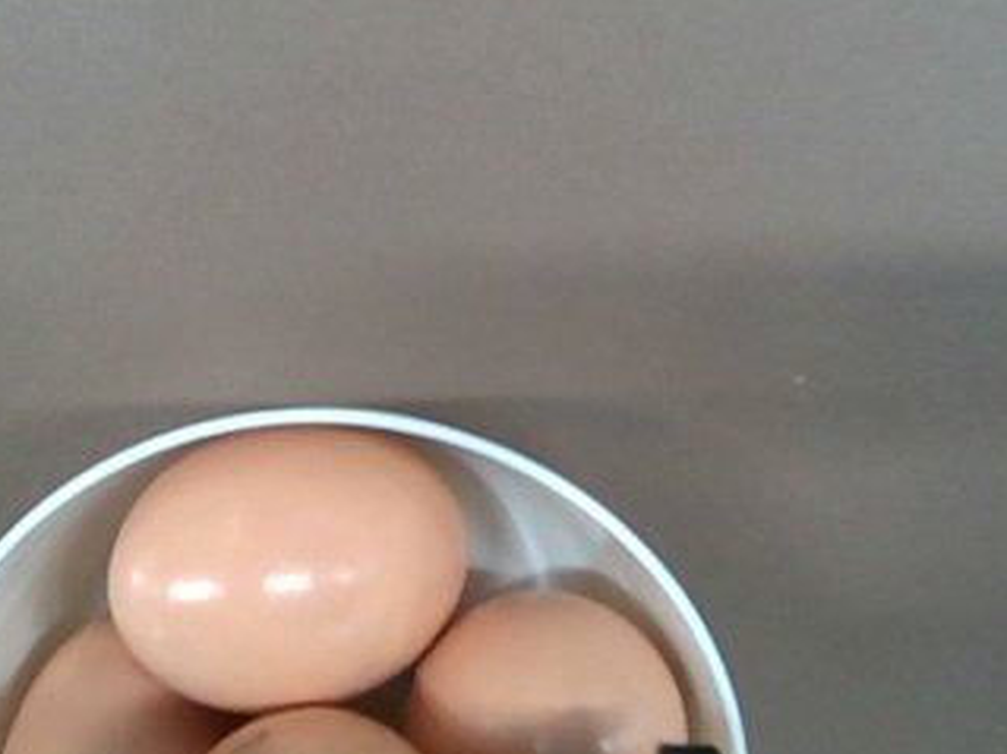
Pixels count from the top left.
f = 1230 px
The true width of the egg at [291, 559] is 2.0 in.
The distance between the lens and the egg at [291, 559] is 6.5 in.
